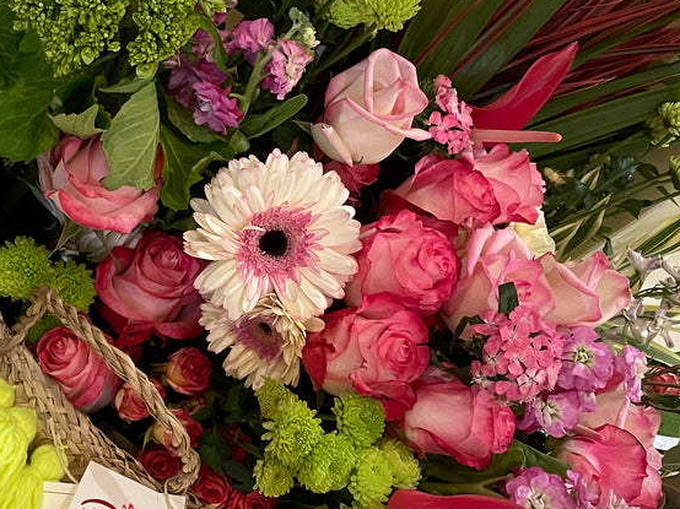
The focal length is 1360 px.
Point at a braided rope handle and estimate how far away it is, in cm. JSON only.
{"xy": [120, 371], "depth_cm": 77.4}
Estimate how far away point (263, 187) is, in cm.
73.2
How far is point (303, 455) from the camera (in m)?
0.762
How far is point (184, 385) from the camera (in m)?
0.844
